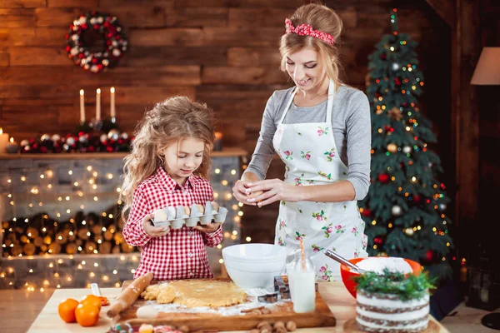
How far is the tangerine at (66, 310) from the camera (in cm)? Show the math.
Opposite edges: (68, 298), (68, 323)
Actual size ≈ 6.7 cm
Apparent size = 323 - 298 = 25 px
Focal length ≈ 610 px
Distance from the camera = focal length * actual size / apparent size = 610 * 6.7 / 25 = 163.5 cm
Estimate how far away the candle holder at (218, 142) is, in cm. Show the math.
Opposite edges: (218, 131), (217, 151)
Actual size ≈ 14.9 cm
Apparent size = sqrt((218 - 217)^2 + (151 - 131)^2) = 20 px
Distance from the camera = focal length * actual size / apparent size = 610 * 14.9 / 20 = 454.4 cm
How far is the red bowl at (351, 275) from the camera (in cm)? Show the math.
Opposite edges: (346, 289), (417, 262)
Actual size ≈ 21.2 cm
Apparent size = sqrt((417 - 346)^2 + (289 - 262)^2) = 76 px
Distance from the camera = focal length * actual size / apparent size = 610 * 21.2 / 76 = 170.2 cm
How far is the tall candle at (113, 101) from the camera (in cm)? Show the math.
Opposite edges: (112, 86), (112, 120)
Actual size ≈ 25.7 cm
Apparent size = 120 - 86 = 34 px
Distance from the camera = focal length * actual size / apparent size = 610 * 25.7 / 34 = 461.1 cm
